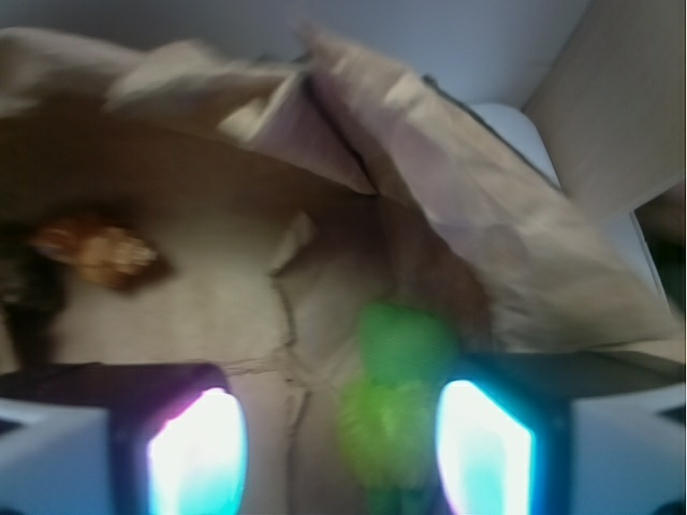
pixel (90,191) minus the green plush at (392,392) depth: 4.4 centimeters
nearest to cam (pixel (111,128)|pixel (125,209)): Pixel (111,128)
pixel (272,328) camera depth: 15.4 centimeters
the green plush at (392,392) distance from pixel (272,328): 6.1 centimeters
